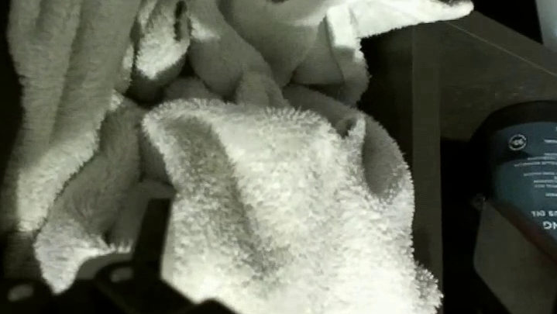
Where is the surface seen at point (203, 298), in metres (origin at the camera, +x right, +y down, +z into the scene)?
(-0.025, 0.047, 0.187)

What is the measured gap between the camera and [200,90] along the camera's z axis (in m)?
0.240

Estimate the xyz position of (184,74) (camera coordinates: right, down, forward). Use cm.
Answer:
(-4.1, -3.6, 24.3)

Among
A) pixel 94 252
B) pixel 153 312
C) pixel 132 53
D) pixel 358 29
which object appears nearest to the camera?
pixel 153 312

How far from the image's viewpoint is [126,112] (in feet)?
0.727

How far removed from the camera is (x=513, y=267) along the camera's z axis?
14.9cm

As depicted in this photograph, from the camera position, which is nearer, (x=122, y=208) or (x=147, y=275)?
(x=147, y=275)

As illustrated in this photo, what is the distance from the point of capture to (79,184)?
196 mm

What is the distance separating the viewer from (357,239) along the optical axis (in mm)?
226

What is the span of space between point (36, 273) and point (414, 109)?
0.198 meters

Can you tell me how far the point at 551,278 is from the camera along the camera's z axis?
13.3 centimetres

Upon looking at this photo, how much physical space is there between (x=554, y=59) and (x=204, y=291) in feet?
0.955

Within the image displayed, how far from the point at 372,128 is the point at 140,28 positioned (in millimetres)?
115

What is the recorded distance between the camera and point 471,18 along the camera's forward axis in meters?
0.325

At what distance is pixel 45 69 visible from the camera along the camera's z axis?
0.637ft

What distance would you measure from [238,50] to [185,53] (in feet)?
0.074

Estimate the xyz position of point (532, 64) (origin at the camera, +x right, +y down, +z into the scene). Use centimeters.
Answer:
(15.3, -5.6, 36.1)

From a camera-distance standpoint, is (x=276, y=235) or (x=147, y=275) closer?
(x=147, y=275)

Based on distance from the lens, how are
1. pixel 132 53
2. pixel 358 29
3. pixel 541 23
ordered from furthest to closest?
pixel 541 23 > pixel 358 29 > pixel 132 53

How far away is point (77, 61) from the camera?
0.685 ft

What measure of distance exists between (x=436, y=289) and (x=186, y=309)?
181 millimetres

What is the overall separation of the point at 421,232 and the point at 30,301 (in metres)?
0.219

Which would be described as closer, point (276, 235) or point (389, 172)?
point (276, 235)
